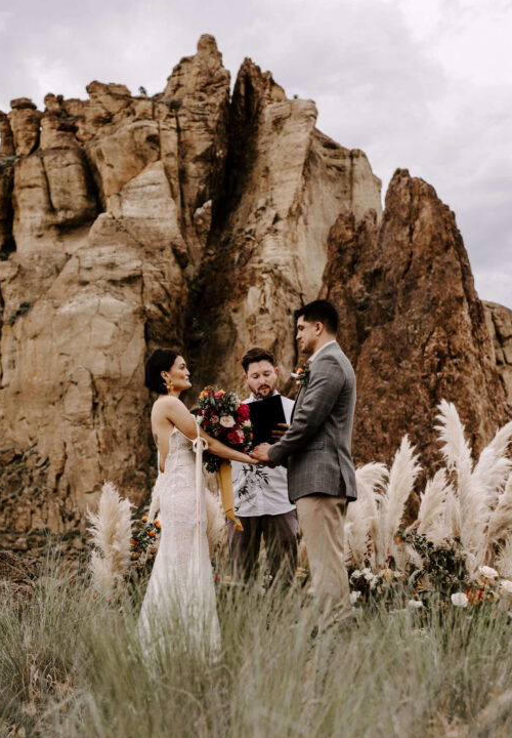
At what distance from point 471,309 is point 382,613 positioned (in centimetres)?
1449

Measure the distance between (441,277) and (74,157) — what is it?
1759cm

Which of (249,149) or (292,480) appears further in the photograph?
(249,149)

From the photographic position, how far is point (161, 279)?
26162mm

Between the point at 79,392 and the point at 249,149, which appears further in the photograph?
the point at 249,149

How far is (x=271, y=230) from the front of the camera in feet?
88.0

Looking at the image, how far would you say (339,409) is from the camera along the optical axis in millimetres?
5283

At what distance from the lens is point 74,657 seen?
12.9ft

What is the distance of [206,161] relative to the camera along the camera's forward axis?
94.4 feet

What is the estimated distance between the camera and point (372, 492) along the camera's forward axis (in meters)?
5.61

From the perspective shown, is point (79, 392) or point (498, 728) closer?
point (498, 728)

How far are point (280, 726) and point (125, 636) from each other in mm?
1259

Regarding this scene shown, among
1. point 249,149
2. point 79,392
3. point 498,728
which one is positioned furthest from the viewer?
point 249,149

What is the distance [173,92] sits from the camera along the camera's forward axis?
3093 cm

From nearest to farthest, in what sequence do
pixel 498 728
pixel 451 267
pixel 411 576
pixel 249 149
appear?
pixel 498 728
pixel 411 576
pixel 451 267
pixel 249 149

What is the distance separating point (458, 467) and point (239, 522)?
165 cm

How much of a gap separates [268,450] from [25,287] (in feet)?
79.7

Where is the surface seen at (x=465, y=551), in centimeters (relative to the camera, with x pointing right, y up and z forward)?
(136, -118, 499)

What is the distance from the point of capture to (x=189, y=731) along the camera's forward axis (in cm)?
233

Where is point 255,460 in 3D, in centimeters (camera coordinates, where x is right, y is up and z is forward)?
(0, -67, 561)

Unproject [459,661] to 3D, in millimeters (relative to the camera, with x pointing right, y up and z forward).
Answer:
(744, -1069, 2823)

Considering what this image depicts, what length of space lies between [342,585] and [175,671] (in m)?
2.01

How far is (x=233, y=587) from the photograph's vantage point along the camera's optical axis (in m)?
3.56
